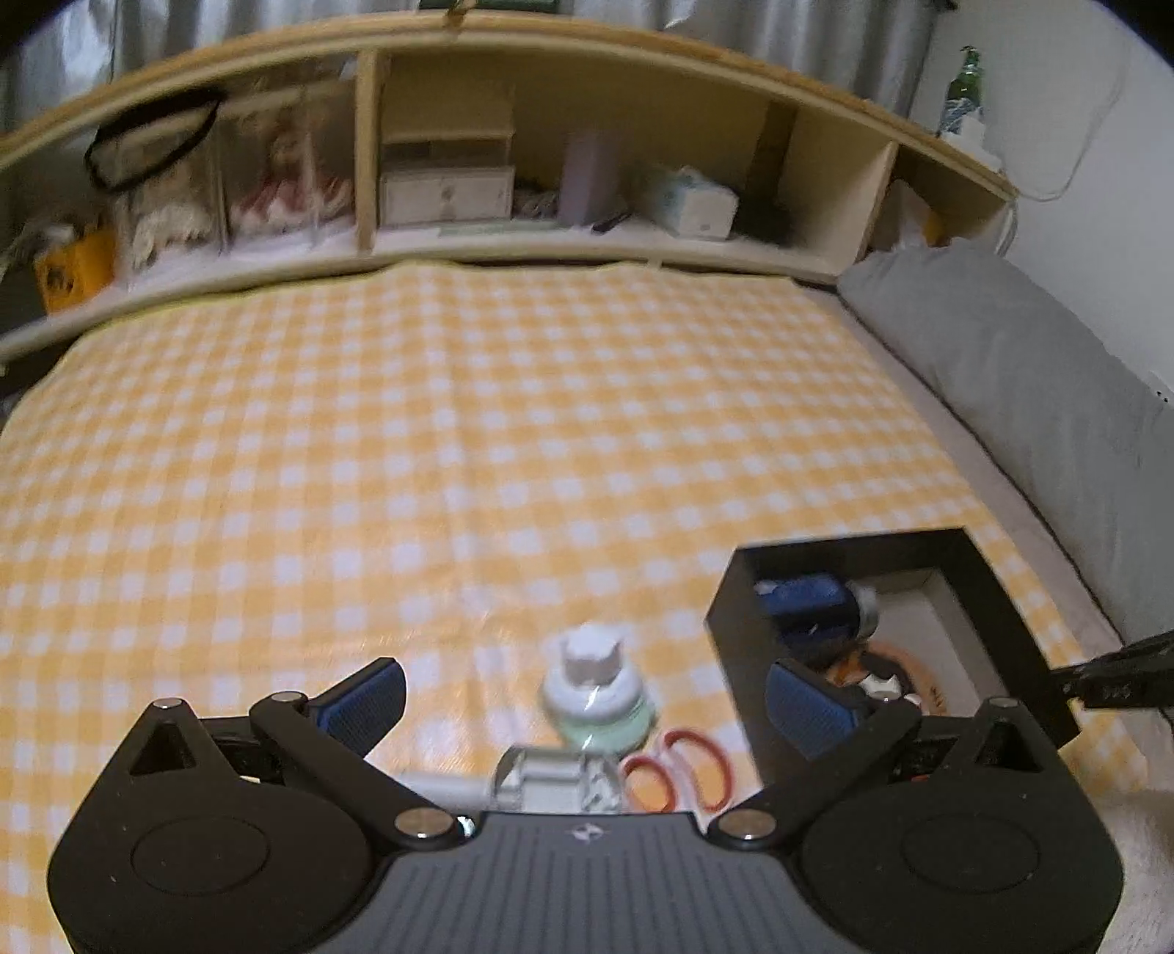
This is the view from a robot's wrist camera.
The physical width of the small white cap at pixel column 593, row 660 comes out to 28 millimeters.
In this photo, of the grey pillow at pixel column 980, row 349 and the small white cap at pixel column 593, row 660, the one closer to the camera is the small white cap.
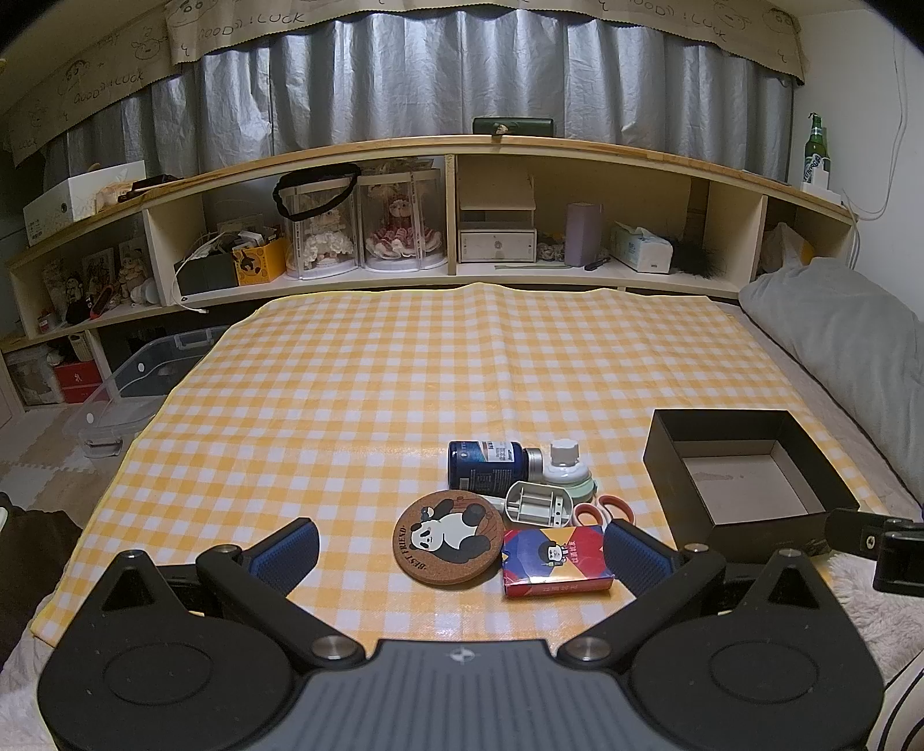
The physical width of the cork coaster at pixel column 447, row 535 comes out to 94 millimeters.
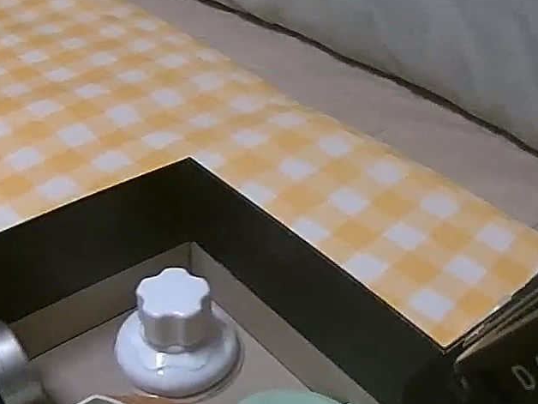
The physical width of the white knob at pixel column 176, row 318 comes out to 28 millimeters.
